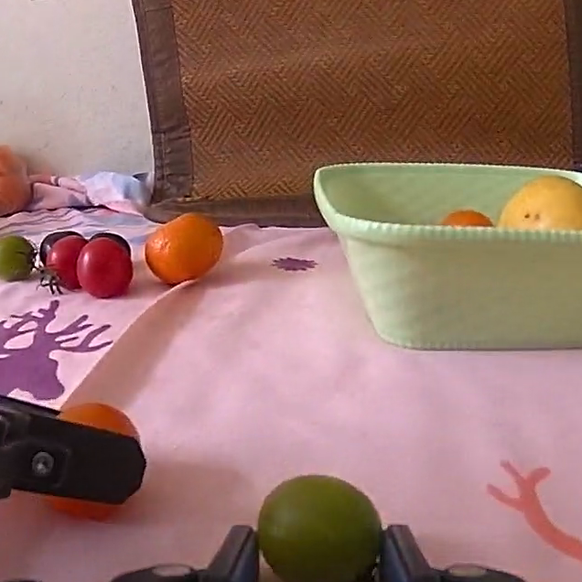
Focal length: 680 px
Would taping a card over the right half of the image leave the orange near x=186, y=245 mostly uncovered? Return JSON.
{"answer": "yes"}
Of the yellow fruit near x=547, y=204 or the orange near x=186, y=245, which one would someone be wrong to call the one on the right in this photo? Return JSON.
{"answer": "the orange"}
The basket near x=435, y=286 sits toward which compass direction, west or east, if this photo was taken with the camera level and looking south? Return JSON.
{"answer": "west"}
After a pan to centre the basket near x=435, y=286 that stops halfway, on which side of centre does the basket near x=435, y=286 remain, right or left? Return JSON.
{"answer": "right"}
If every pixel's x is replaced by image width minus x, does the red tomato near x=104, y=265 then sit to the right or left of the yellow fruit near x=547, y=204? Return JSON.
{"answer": "right"}
